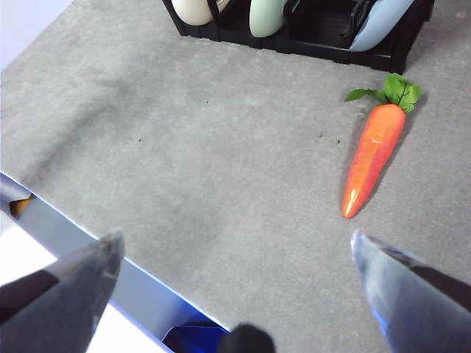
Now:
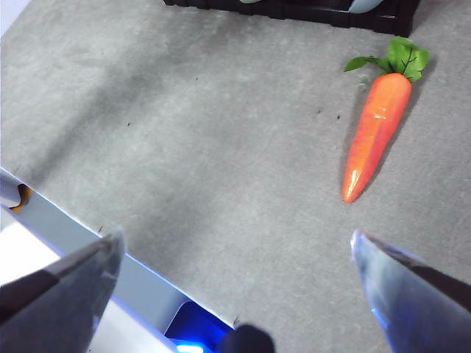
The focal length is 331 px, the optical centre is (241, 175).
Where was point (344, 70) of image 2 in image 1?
[345, 100]
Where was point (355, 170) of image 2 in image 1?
[354, 189]
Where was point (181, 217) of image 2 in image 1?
[187, 228]
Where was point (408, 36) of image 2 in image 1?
[402, 73]
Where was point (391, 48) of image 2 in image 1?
[387, 83]
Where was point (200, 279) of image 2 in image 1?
[204, 287]
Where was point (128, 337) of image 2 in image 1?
[129, 343]
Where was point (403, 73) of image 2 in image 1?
[398, 104]
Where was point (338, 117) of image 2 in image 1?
[339, 141]
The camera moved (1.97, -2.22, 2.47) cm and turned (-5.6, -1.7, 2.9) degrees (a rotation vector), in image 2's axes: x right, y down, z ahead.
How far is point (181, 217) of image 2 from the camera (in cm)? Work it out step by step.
Match in image 1: (187, 228)
Lens distortion: small
Without the rotation = (187, 228) rotated by (5.6, 1.7, -2.9) degrees = (199, 197)
Shift in y = 197 − 217 = -20 px
Pixels from centre = 197 − 175 = 22 px
Depth = (focal length × move down − pixels from centre × move ahead) ÷ shift = (331 × (-2.22) − 22 × 2.47) ÷ (-20) = (-734.82 − 54.34) ÷ (-20) = -789.16 ÷ (-20) = 39.5 cm
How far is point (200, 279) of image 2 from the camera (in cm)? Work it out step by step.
Match in image 1: (204, 287)
Lens distortion: small
Without the rotation = (204, 287) rotated by (5.6, 1.7, -2.9) degrees = (220, 253)
Shift in y = 253 − 279 = -26 px
Pixels from centre = 253 − 175 = 78 px
Depth = (focal length × move down − pixels from centre × move ahead) ÷ shift = (331 × (-2.22) − 78 × 2.47) ÷ (-26) = (-734.82 − 192.66) ÷ (-26) = -927.48 ÷ (-26) = 35.7 cm
